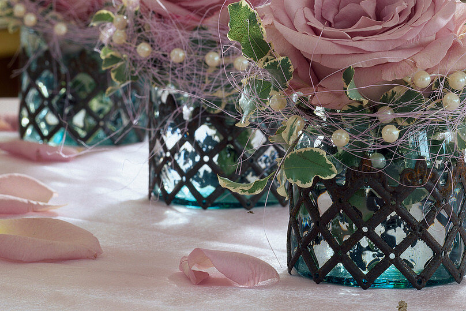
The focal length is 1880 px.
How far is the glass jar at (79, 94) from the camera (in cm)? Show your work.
Edges: (19, 103), (144, 103)
Physical size ≈ 7.2 cm
Size in pixels = 144 − 19 = 125 px
Depth = focal length × physical size ÷ size in pixels = 1880 × 7.2 ÷ 125 = 108.3 cm
